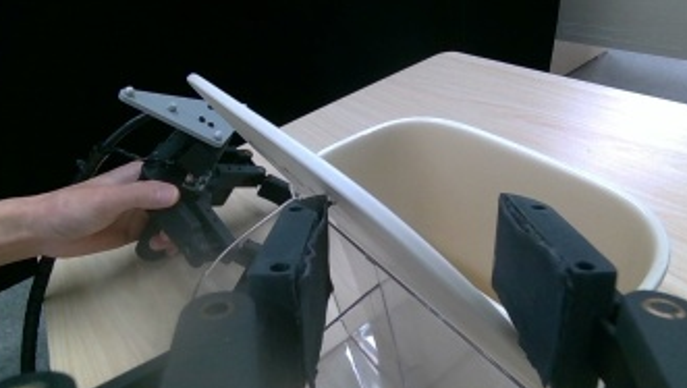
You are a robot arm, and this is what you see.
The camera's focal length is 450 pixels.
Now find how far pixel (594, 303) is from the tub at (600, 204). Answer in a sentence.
The distance is about 11.8 cm.
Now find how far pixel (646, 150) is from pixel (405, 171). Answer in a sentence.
The distance is about 28.6 cm.
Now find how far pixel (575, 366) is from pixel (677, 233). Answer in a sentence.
The distance is about 31.7 cm.
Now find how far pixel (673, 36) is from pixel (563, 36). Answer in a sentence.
The distance is about 40.8 cm.
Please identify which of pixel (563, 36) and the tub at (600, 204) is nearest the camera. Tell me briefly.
The tub at (600, 204), by the look of it.
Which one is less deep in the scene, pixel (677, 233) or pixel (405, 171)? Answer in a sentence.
Pixel (405, 171) sits closer.
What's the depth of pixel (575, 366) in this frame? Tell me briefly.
Somewhere near 7.4 cm.
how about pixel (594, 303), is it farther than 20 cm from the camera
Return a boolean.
False
